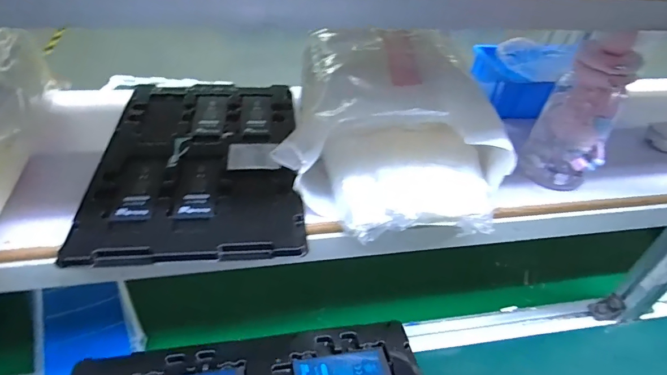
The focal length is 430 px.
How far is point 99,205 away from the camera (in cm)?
44.2

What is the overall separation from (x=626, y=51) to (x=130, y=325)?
651 mm

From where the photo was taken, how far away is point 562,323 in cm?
66.5

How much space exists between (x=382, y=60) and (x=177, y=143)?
0.874 ft

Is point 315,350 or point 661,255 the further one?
point 661,255

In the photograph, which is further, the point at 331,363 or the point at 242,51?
the point at 242,51

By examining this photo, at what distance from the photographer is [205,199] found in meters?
0.465

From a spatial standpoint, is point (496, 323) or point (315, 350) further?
point (496, 323)

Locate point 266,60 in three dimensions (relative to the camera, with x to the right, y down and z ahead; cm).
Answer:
(-18.1, -34.2, 116.1)

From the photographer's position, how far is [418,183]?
17.72 inches

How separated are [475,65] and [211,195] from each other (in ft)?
1.560

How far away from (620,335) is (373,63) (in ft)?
1.858

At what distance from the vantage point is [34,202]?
1.485 ft

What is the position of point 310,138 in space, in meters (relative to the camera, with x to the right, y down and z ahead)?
(-0.022, -0.047, 0.414)

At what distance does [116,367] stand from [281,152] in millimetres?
253

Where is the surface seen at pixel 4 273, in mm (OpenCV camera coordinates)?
(-303, 79, 397)

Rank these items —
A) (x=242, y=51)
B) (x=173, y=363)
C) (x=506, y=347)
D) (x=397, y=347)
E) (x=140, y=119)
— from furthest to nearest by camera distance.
(x=242, y=51)
(x=506, y=347)
(x=140, y=119)
(x=397, y=347)
(x=173, y=363)

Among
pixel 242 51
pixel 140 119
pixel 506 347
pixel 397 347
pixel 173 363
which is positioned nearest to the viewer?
pixel 173 363

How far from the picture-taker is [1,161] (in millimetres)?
416

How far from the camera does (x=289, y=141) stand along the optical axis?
41.3 cm

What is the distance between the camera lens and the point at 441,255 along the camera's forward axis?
2.416ft

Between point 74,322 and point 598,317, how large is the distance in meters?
0.748

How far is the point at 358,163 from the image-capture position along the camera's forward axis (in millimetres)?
462
